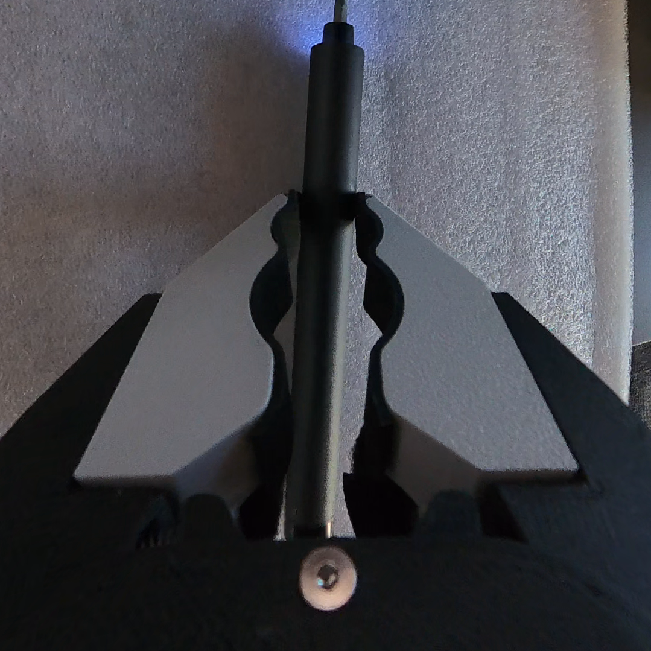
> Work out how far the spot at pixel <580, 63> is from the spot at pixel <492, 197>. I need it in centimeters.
6.6 centimetres
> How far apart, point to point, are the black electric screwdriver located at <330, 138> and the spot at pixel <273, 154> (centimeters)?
2.2 centimetres
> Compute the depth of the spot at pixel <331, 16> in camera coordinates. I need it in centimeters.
14.0 centimetres
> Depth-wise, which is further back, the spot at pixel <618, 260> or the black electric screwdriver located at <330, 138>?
The spot at pixel <618, 260>
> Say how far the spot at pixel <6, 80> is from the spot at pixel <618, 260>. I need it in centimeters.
22.6 centimetres
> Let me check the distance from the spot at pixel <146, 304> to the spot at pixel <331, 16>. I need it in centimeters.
11.1 centimetres
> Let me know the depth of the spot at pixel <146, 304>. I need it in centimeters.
9.4 centimetres
